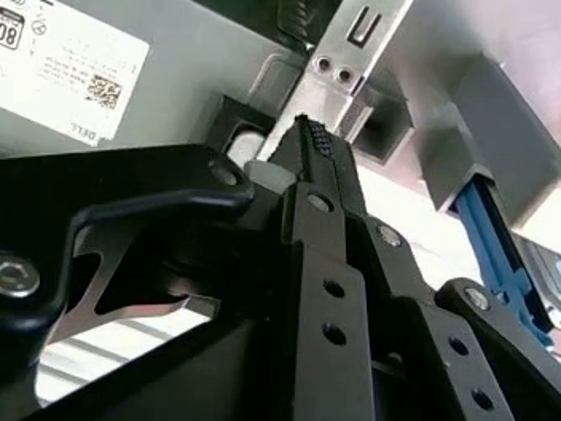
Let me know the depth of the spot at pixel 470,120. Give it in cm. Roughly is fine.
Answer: 33cm
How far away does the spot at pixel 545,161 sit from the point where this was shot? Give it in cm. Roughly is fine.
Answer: 24cm
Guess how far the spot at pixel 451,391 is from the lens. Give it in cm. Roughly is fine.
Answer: 8cm
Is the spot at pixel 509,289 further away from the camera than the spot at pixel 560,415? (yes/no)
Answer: yes
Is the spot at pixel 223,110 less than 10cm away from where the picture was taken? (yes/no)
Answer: no
